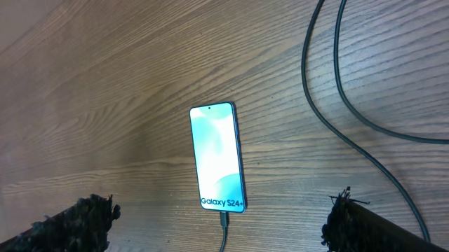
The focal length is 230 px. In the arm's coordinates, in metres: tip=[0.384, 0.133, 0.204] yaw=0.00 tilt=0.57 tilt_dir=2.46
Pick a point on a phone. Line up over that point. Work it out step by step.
Phone: pixel (217, 152)
Where the gripper would land: (299, 141)
Gap right in the picture ≈ -0.111 m
Gap up in the picture ≈ -0.025 m
Picture right, in the arm's axes = (cos(yaw), sin(yaw)) = (cos(0.00), sin(0.00)) = (1.000, 0.000)
Picture up, in the arm's axes = (-sin(yaw), cos(yaw)) = (0.000, 1.000)
Move = gap right · picture right + gap up · picture up = -0.111 · (1.000, 0.000) + (-0.025) · (0.000, 1.000) = (-0.111, -0.025) m
Goal = tip + move = (0.384, 0.133) + (-0.111, -0.025) = (0.273, 0.108) m
Distance to move = √((-0.111)² + (-0.025)²) = 0.114 m
Already lined up (within 0.02 m)? 0.114 ≥ 0.02, so no
